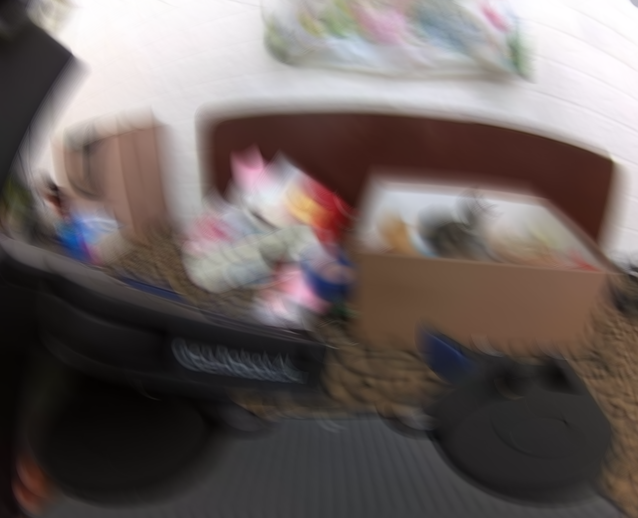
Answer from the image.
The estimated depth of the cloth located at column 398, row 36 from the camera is 36.7 centimeters.
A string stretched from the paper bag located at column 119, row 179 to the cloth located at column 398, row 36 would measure 59.2 centimeters.
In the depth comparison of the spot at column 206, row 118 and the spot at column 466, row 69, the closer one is the spot at column 466, row 69.
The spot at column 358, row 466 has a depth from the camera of 4.3 centimeters.
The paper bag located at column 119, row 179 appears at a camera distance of 49.3 centimeters.
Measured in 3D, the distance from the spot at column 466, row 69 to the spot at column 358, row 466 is 54.0 centimeters.
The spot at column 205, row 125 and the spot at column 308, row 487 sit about 62.5 centimeters from each other.
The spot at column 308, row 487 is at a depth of 3.8 centimeters.
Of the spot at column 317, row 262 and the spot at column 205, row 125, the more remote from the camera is the spot at column 205, row 125.
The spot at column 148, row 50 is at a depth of 47.3 centimeters.
